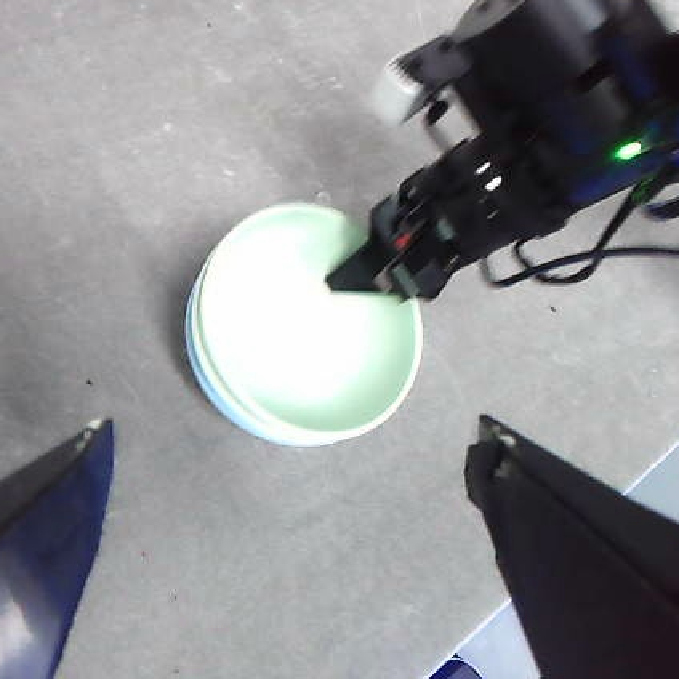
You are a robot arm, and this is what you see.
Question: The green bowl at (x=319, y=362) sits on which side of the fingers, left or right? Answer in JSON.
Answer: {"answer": "right"}

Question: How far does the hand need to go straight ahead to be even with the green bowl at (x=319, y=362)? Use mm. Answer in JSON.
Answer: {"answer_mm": 310}

